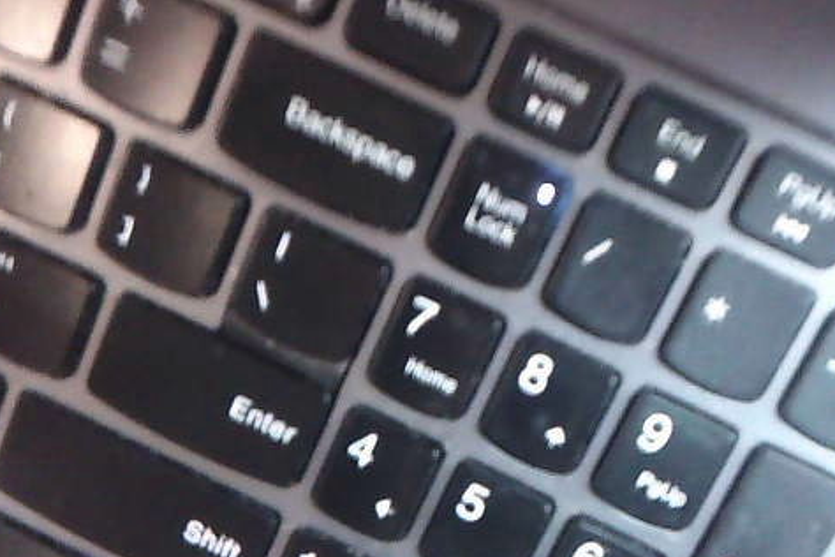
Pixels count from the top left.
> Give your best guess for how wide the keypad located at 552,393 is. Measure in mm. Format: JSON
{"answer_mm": 13}
